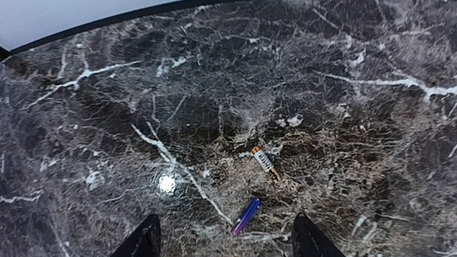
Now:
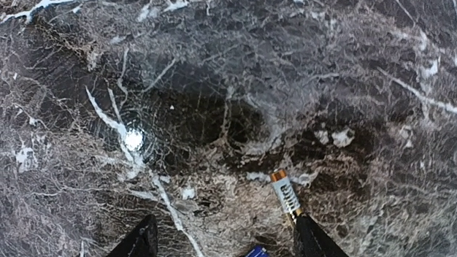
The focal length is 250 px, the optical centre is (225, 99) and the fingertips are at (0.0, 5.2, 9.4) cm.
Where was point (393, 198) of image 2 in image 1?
[343, 153]
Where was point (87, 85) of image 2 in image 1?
[132, 123]
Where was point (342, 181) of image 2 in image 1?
[300, 147]
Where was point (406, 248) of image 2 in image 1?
[367, 188]
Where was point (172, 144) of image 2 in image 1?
[192, 146]
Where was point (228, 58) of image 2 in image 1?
[215, 88]
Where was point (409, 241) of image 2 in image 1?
[368, 183]
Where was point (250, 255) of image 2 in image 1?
[249, 205]
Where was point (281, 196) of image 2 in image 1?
[260, 162]
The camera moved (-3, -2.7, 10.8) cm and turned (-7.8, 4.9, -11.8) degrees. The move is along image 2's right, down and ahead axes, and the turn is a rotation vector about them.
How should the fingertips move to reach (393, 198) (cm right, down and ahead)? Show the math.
Match in image 1: (343, 153)
Lens distortion: too large to triangulate
Estimated depth ~ 14.1 cm
Right of the camera ~ 12.0 cm
Down from the camera ~ 7.0 cm
Offset = (right, down, depth) - fingertips = (12.0, 7.0, 14.1) - (0.0, 5.2, 9.4) = (12.0, 1.8, 4.7) cm
If I closed now, would that point be between the fingertips? no
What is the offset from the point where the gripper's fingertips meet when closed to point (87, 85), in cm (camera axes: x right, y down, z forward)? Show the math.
Match in image 1: (132, 123)
Lens distortion: too large to triangulate
Estimated depth ~ 18.0 cm
Right of the camera ~ -11.1 cm
Down from the camera ~ -1.1 cm
Offset = (right, down, depth) - fingertips = (-11.1, -1.1, 18.0) - (0.0, 5.2, 9.4) = (-11.1, -6.3, 8.6) cm
If I closed now, would that point be between the fingertips? no
